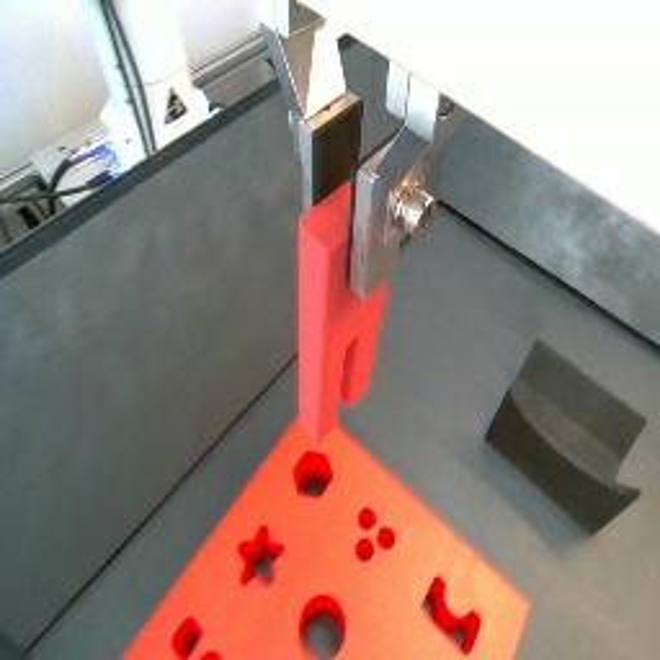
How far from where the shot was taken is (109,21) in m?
0.459

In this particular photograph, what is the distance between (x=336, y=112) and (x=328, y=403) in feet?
0.338

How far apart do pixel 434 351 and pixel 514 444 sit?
0.125m

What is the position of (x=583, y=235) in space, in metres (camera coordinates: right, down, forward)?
(0.345, -0.096, 0.528)

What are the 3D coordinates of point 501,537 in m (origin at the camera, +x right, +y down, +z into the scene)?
(0.175, 0.150, 0.391)

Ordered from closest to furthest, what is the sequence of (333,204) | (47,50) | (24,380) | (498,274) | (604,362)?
1. (333,204)
2. (24,380)
3. (604,362)
4. (498,274)
5. (47,50)

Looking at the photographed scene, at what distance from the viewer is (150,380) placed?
1.302ft

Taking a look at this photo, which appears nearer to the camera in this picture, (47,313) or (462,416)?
(47,313)

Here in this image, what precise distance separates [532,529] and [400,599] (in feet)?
0.535

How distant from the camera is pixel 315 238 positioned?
0.130m

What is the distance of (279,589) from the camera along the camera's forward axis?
0.324 metres

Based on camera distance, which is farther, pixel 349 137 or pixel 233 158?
pixel 233 158

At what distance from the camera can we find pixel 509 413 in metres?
0.396

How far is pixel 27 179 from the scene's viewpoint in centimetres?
67.7

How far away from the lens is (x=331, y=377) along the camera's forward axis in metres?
0.183

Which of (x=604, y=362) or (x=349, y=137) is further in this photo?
(x=604, y=362)

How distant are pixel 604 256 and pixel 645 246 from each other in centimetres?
4.3

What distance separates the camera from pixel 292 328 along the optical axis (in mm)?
487

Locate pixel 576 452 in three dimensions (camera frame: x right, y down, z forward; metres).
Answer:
(0.269, 0.095, 0.424)

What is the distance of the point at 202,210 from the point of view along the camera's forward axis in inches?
16.79

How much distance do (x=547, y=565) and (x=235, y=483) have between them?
30.9 centimetres

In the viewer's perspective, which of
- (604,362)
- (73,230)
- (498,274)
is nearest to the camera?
(73,230)

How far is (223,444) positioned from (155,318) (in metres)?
0.123
